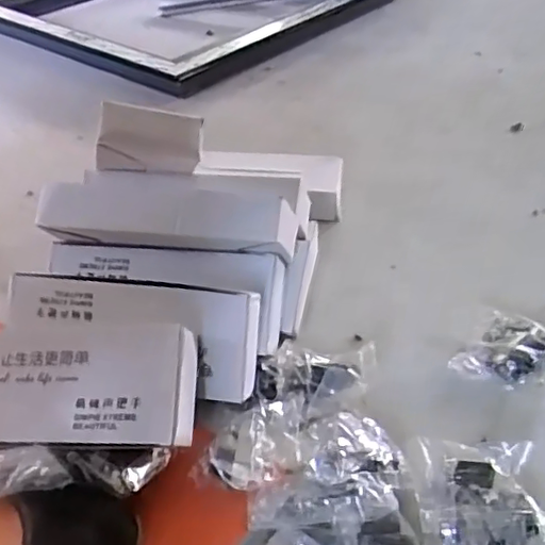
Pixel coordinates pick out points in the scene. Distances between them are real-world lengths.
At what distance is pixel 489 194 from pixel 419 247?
17.5cm

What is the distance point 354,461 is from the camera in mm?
474

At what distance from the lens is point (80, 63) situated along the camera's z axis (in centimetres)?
121.5

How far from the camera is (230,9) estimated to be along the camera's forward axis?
4.636 feet

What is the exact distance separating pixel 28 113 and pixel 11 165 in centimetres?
18.5

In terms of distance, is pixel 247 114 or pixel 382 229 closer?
pixel 382 229

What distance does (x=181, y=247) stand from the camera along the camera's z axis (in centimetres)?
57.4

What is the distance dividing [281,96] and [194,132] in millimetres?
577

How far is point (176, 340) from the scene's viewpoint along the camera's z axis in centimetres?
49.0

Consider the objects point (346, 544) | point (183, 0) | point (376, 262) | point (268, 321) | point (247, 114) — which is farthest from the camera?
point (183, 0)

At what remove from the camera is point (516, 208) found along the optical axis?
2.645 ft

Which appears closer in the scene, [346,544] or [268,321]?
[346,544]

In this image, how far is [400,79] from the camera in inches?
50.14

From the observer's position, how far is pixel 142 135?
1.770 feet

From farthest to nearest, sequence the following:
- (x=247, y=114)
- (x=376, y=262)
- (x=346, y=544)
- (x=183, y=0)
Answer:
1. (x=183, y=0)
2. (x=247, y=114)
3. (x=376, y=262)
4. (x=346, y=544)

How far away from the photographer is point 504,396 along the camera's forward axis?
0.555 m

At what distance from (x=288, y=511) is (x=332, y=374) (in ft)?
0.438

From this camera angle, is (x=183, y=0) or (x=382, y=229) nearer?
(x=382, y=229)

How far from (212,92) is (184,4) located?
0.442 m

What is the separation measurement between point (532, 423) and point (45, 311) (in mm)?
427

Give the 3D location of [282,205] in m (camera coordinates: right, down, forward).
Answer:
(0.008, -0.055, 0.522)

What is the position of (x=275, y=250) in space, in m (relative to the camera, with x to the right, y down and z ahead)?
(0.002, -0.019, 0.565)

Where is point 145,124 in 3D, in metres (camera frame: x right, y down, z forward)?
(-0.108, -0.126, 0.541)
